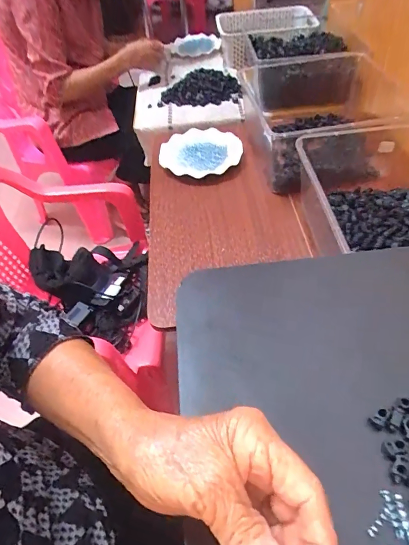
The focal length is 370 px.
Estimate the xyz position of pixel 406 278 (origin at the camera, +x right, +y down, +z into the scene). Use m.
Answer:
(0.184, 0.005, 0.335)

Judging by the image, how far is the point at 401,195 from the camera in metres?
0.668

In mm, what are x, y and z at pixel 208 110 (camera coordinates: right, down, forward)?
(13, -463, 1048)

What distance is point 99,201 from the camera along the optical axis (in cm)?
142.1

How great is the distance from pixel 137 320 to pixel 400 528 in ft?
2.304

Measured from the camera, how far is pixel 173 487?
0.599 feet

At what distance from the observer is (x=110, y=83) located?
56.83 inches

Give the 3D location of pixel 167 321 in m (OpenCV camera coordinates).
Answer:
(-0.057, 0.077, 0.574)

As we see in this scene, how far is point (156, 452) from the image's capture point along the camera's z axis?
19.3 centimetres

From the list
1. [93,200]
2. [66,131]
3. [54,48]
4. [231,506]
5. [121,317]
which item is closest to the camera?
[231,506]

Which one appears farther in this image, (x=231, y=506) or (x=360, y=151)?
(x=360, y=151)

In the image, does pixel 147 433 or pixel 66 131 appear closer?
pixel 147 433

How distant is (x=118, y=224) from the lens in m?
1.492

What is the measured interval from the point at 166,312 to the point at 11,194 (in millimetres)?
1312

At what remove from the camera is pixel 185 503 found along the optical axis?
0.590 ft

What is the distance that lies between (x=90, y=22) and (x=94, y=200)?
1.976 ft

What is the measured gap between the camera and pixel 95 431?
23.0 centimetres

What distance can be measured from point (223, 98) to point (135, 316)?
2.349 feet

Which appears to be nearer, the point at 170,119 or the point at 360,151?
the point at 360,151

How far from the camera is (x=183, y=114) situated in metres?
1.122

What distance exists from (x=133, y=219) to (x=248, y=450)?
0.785 metres

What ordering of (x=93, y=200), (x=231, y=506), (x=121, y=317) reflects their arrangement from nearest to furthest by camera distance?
(x=231, y=506) < (x=121, y=317) < (x=93, y=200)

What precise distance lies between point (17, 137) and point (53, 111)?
185 millimetres
